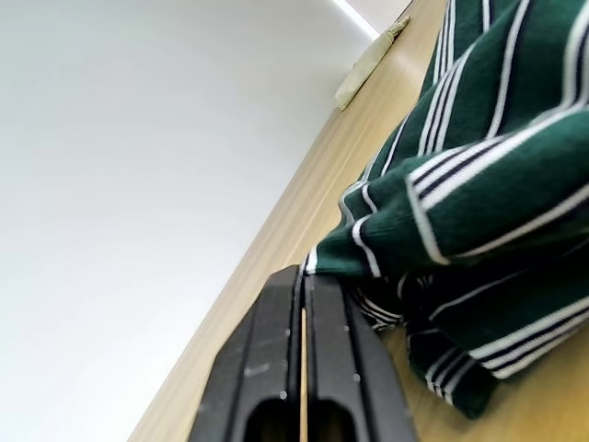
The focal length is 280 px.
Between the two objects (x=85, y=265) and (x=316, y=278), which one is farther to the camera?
(x=85, y=265)

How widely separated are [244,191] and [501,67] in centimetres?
66.2

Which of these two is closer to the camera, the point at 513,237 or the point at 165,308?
the point at 513,237

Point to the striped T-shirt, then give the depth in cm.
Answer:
(478, 230), 6.4 cm

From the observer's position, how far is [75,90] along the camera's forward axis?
56.5 centimetres

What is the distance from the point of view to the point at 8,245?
0.491 metres

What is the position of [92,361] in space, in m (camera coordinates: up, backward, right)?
(-0.229, -0.520, -0.388)

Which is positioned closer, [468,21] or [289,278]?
[289,278]

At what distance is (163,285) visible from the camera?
1.940 ft

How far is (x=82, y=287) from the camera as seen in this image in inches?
20.90

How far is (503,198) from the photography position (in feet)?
0.200

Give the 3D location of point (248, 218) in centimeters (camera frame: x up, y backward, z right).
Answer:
(5.0, -69.7, -13.0)

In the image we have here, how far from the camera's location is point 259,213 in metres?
0.712

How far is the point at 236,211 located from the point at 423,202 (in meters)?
0.651

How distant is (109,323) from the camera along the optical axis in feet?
1.763

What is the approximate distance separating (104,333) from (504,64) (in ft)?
2.188

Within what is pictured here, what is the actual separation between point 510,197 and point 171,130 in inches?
27.78

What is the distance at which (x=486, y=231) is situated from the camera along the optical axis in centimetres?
6.3
